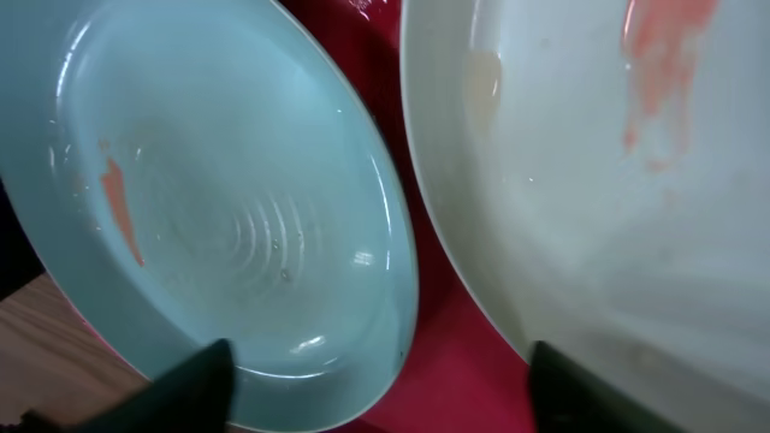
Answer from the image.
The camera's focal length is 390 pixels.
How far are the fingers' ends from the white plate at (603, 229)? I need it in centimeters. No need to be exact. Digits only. 7
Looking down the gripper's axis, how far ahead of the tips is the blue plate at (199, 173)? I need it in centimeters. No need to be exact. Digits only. 7
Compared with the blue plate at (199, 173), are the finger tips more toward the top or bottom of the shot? bottom
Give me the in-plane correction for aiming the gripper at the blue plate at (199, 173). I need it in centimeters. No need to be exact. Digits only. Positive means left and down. [7, -2]
